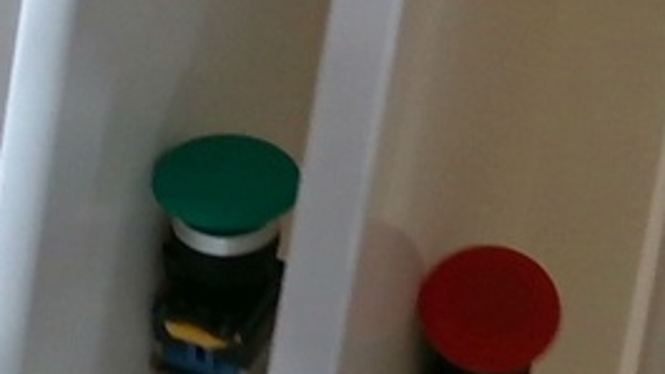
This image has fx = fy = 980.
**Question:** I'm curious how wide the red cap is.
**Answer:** ~35 mm

